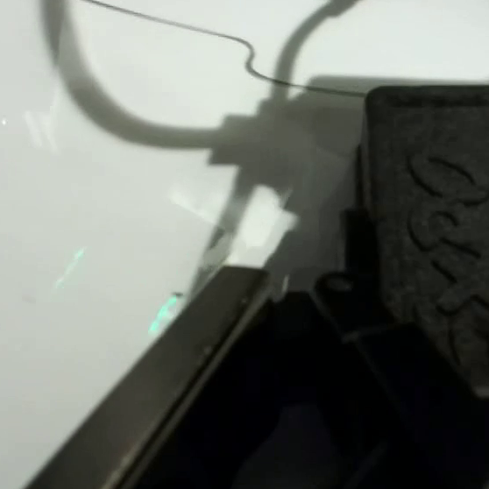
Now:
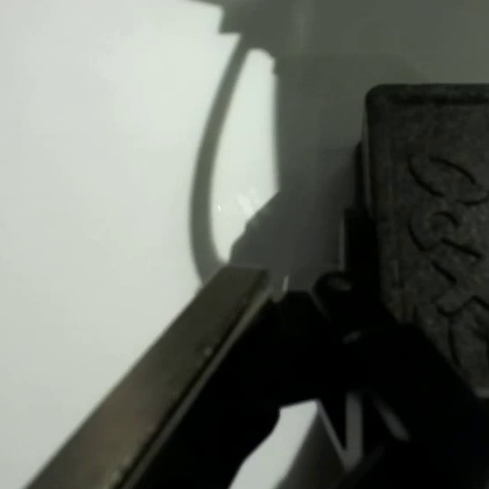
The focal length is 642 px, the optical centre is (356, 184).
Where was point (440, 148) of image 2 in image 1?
moved
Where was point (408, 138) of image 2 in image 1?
moved
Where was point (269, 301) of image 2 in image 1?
on the gripper
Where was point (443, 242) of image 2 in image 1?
moved
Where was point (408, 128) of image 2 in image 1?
moved
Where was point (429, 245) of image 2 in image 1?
moved
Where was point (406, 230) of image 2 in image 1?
moved
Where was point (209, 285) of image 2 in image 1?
on the gripper
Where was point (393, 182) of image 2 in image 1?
moved
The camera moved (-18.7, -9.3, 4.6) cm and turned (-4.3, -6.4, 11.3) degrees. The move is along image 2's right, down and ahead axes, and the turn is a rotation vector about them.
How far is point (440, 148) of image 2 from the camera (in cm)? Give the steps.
Match in image 1: it moved, so can't triangulate
Estimated depth ≈ 16.0 cm
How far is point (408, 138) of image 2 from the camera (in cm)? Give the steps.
Match in image 1: it moved, so can't triangulate
Estimated depth ≈ 16.2 cm
